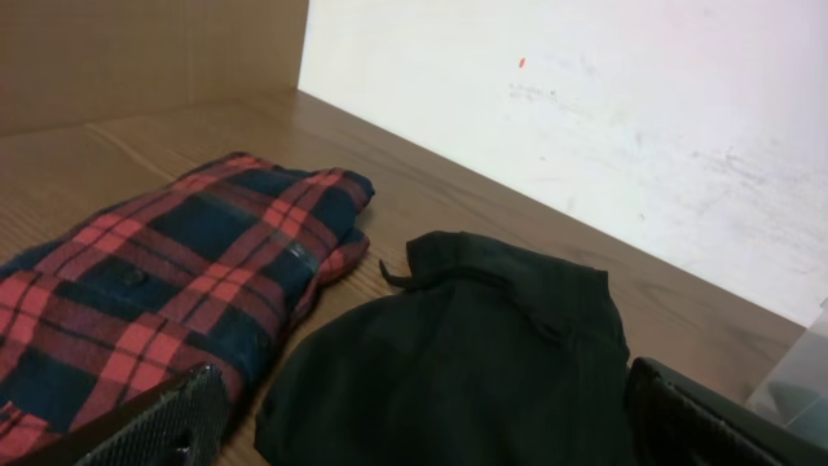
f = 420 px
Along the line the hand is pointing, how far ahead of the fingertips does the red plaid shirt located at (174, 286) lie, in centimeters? 13 centimeters more.
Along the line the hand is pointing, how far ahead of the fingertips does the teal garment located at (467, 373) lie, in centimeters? 12 centimeters more.
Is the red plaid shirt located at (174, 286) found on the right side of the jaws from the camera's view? No.
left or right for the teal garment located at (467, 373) Easy: right.
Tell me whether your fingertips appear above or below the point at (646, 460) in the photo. In the photo, the fingertips are above the point at (646, 460).
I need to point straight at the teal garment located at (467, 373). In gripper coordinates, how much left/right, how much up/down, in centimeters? The in-plane displacement from the gripper axis to the teal garment located at (467, 373) amounts to 3 centimeters to the right and 11 centimeters down.
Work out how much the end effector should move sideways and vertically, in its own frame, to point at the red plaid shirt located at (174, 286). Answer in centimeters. The gripper should go 14 centimeters to the left and 6 centimeters down.
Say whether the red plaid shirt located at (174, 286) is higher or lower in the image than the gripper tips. The red plaid shirt located at (174, 286) is higher in the image.
